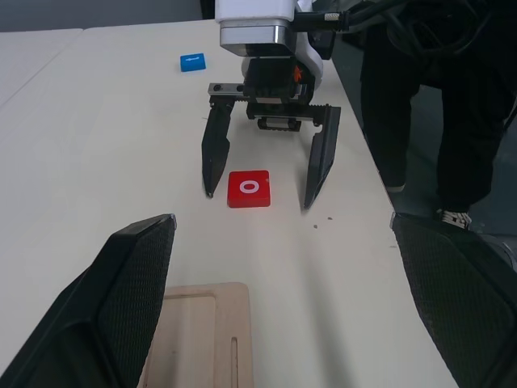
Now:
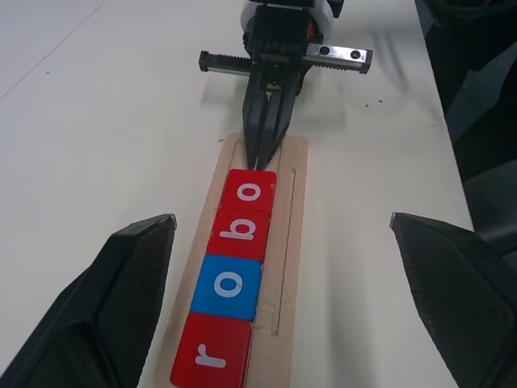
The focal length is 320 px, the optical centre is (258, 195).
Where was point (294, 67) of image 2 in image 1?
moved
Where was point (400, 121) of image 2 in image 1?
[350, 222]
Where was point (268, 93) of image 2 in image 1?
moved
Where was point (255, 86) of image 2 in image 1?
moved
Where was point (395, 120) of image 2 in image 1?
[345, 222]
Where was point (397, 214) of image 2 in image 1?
on the gripper
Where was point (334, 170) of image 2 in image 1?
[287, 304]
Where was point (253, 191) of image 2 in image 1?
moved
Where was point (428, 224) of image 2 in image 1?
on the gripper
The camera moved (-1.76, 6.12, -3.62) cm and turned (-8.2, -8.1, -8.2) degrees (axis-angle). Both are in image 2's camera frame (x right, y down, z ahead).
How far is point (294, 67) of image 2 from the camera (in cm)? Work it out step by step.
Same point in image 1: it moved, so can't triangulate
Estimated depth ≈ 22.5 cm
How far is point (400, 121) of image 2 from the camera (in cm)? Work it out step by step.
Same point in image 1: (350, 222)
Lens distortion: small
With the camera's turn undone = (350, 222) rotated by (8.2, 8.1, 8.2) degrees = (399, 193)
Parallax in y = 193 − 121 = 72 px
Pixels from centre = 193 − 195 = -2 px
Depth = (focal length × move down − pixels from centre × move ahead) ÷ parallax = (320 × 6.12 − (-2) × (-3.62)) ÷ 72 = (1958.4 − 7.24) ÷ 72 = 1951.16 ÷ 72 = 27.1 cm
